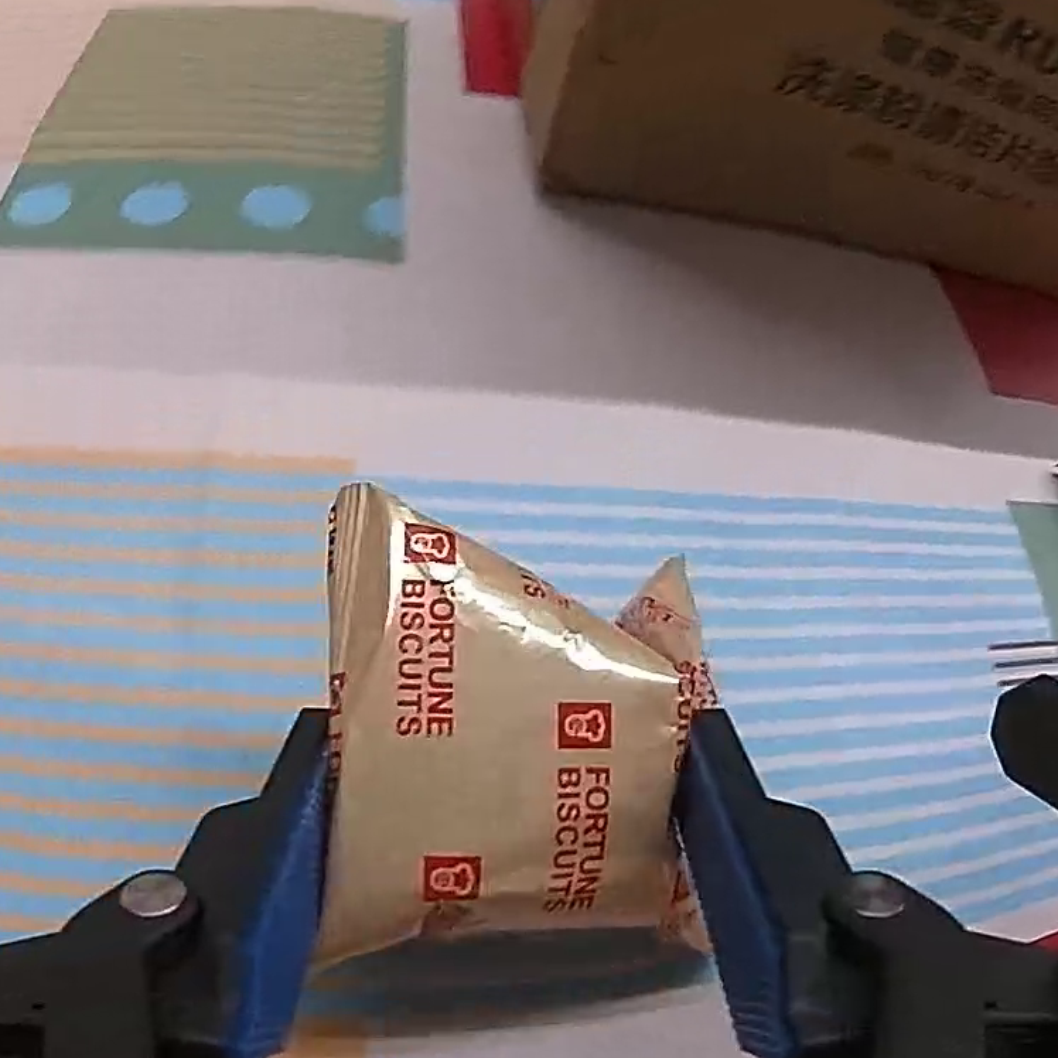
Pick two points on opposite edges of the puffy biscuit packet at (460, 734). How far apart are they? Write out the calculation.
Real size: about 4.5 cm
Opposite edges: (325, 728), (680, 745)
Apparent size = sqrt((680 - 325)^2 + (745 - 728)^2) = 355 px
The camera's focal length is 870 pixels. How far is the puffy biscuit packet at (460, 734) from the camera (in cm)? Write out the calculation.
Distance from the camera = focal length * real size / apparent size = 870 * 4.5 / 355 = 11.0 cm
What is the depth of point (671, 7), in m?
0.172
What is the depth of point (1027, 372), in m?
0.237
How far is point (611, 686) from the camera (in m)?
0.108
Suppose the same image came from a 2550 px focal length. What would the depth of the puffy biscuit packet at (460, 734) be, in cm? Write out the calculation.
Distance from the camera = focal length * real size / apparent size = 2550 * 4.5 / 355 = 32.3 cm
